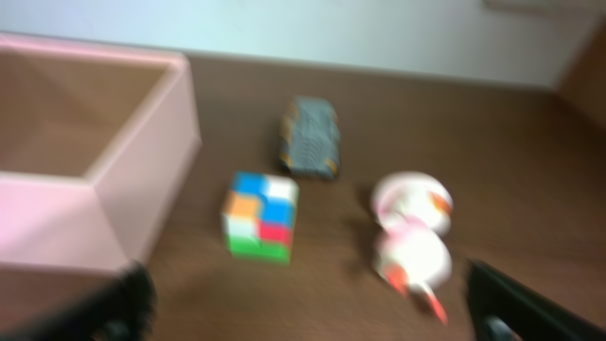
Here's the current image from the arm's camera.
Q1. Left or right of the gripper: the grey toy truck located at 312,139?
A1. Right

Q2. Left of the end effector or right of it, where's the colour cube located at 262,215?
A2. Left

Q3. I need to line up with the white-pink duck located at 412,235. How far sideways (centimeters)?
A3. 8.7cm to the right

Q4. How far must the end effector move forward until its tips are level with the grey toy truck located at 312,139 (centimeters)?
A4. Around 20.8cm

